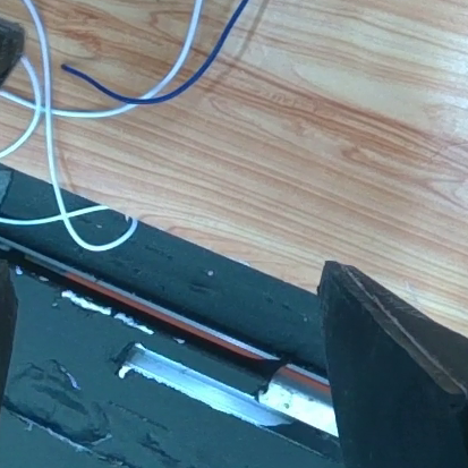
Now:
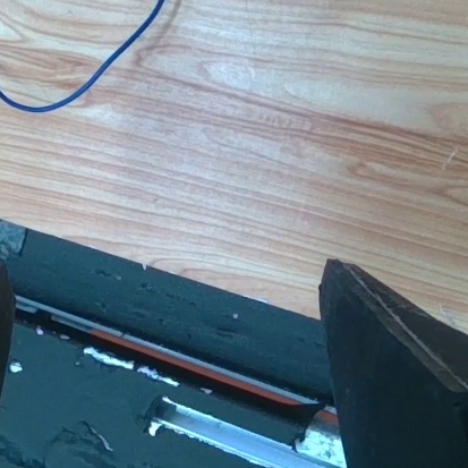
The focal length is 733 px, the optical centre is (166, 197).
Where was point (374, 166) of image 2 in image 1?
[367, 152]
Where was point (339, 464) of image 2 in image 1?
[296, 417]
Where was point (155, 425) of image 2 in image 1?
[125, 368]
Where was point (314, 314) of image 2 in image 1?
[290, 281]
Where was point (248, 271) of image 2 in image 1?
[235, 235]
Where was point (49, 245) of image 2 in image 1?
[33, 188]
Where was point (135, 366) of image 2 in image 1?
[112, 312]
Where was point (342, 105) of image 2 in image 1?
[346, 93]
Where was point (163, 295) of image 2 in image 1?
[143, 247]
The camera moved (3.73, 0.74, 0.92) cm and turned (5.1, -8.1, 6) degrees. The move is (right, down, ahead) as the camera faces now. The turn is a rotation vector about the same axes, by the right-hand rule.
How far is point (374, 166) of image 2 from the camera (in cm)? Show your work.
Same point in image 1: (367, 152)
Lens distortion: small
Without the rotation = (367, 152) rotated by (-5.1, 8.1, -6) degrees = (480, 189)
Parallax in x = 480 − 374 = 106 px
Pixels from centre = 480 − 166 = 314 px
Depth = (focal length × move right − pixels from centre × move ahead) / parallax = (733 × 3.73 − 314 × 0.92) / 106 = (2734.09 − 288.88) / 106 = 2445.21 / 106 = 23.1 cm
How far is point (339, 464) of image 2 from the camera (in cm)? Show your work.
Same point in image 1: (296, 417)
Lens distortion: small
Without the rotation = (296, 417) rotated by (-5.1, 8.1, -6) degrees = (440, 479)
Parallax in x = 440 − 339 = 101 px
Pixels from centre = 440 − 166 = 274 px
Depth = (focal length × move right − pixels from centre × move ahead) / parallax = (733 × 3.73 − 274 × 0.92) / 101 = (2734.09 − 252.08) / 101 = 2482.01 / 101 = 24.6 cm
